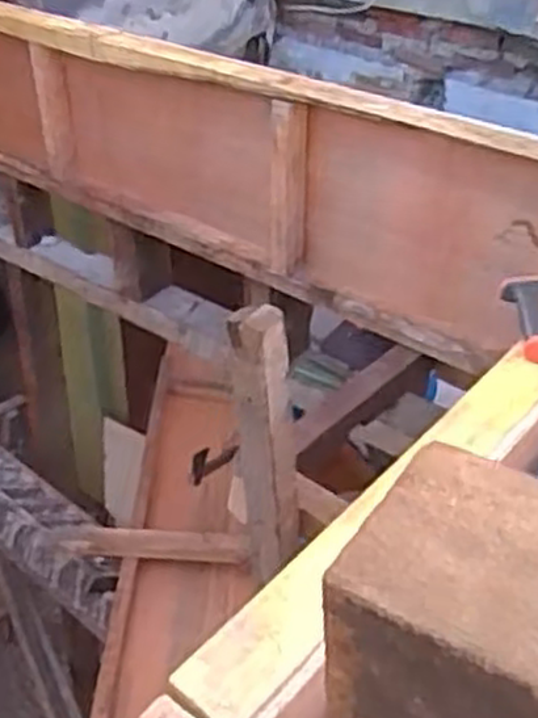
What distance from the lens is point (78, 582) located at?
2.25m

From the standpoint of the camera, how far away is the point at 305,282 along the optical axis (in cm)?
165.7

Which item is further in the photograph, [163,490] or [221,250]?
[163,490]

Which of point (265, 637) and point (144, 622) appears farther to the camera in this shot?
point (144, 622)

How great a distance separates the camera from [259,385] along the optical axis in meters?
1.13

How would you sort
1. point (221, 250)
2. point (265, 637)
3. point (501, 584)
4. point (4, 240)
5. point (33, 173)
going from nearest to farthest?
1. point (501, 584)
2. point (265, 637)
3. point (221, 250)
4. point (33, 173)
5. point (4, 240)

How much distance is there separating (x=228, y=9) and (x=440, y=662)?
8.058 ft

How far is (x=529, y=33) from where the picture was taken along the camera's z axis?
2.11 m

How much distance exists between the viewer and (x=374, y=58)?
248.3cm

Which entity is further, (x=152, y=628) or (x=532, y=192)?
(x=152, y=628)

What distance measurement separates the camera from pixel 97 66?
168.3 cm

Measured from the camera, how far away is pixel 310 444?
1.35 m

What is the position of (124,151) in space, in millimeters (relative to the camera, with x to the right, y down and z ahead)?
(-297, -425, 1839)

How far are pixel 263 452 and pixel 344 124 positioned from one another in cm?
55.6

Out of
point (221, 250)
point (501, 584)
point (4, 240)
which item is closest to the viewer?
point (501, 584)

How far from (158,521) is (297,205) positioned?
1121 mm

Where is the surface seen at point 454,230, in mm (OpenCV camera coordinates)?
(288, -201, 1437)

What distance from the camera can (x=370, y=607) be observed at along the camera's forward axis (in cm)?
17.3

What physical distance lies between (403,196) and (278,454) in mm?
500

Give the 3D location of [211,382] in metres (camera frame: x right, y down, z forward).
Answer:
(-0.155, 0.062, 2.488)

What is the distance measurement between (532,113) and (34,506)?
5.374 feet

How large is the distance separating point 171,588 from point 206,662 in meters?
1.59

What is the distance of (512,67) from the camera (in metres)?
2.26
